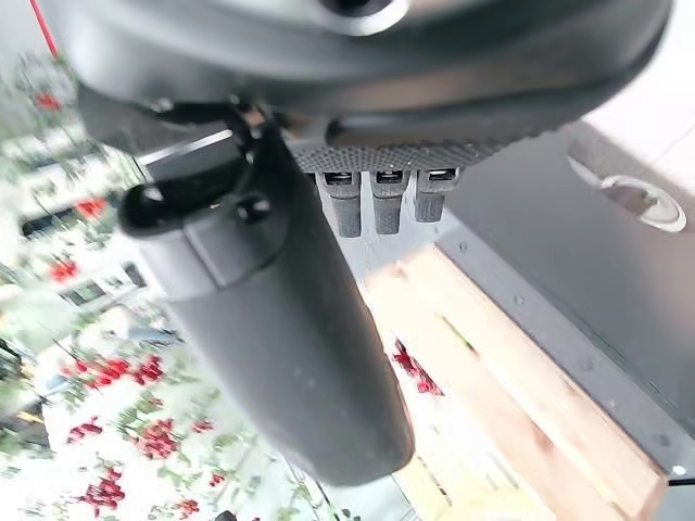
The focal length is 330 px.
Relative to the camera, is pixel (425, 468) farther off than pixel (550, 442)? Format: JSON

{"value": true}

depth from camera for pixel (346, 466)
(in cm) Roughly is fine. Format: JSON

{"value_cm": 8}

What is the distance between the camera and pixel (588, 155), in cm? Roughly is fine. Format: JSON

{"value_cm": 54}

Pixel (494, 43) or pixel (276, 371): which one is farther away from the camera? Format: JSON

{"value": "pixel (276, 371)"}

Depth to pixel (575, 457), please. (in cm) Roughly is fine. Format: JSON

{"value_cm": 32}

